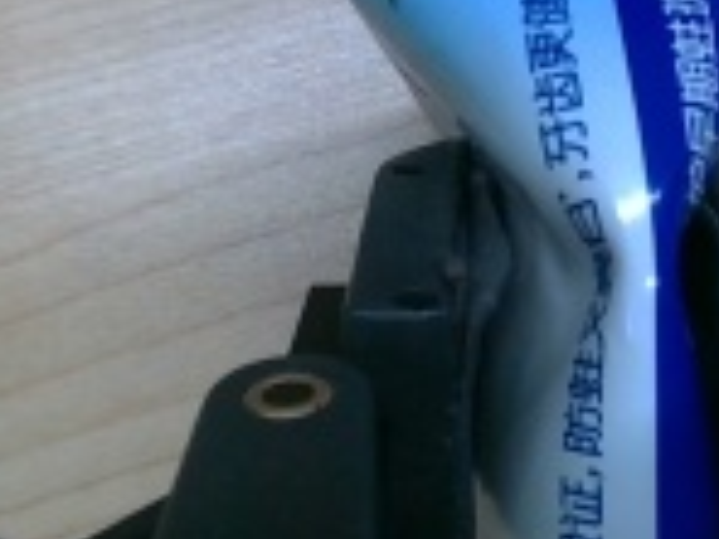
### Give the pixel coordinates of a toothpaste tube. Don't guess: give "NOT_FOUND" if it isn't shown.
(585, 75)

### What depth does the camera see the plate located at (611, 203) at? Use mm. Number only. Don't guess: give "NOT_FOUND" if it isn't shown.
NOT_FOUND

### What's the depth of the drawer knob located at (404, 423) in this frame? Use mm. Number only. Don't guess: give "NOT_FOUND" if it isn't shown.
NOT_FOUND

